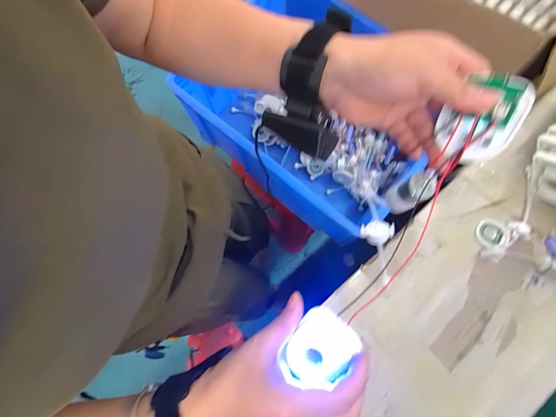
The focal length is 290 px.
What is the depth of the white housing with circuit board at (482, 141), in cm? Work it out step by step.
Endpoints: (524, 77), (445, 157)
Actual span ≈ 7.8 cm
Span in pixels = sqrt((524 - 445)^2 + (157 - 77)^2) = 112 px
Depth = focal length * actual span / span in pixels = 290 * 7.8 / 112 = 20.2 cm
